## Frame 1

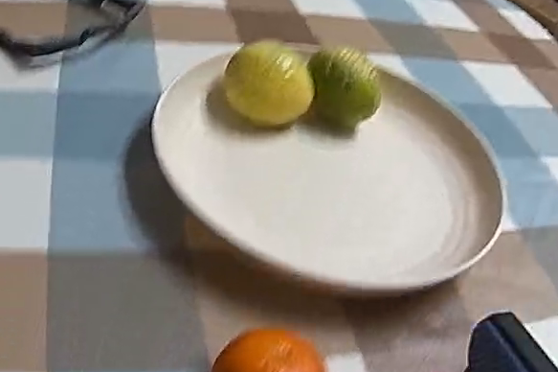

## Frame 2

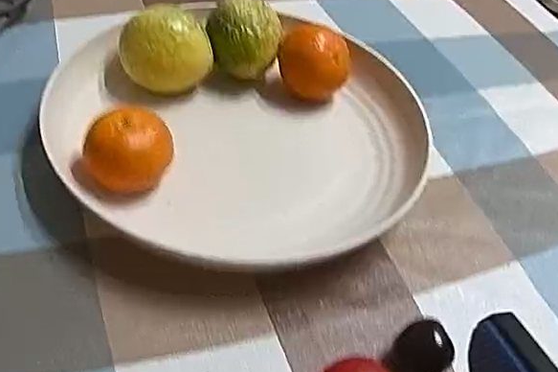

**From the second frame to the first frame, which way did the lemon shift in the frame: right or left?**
right

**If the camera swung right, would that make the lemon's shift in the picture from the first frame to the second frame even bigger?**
yes

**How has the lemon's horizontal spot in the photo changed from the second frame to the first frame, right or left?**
right

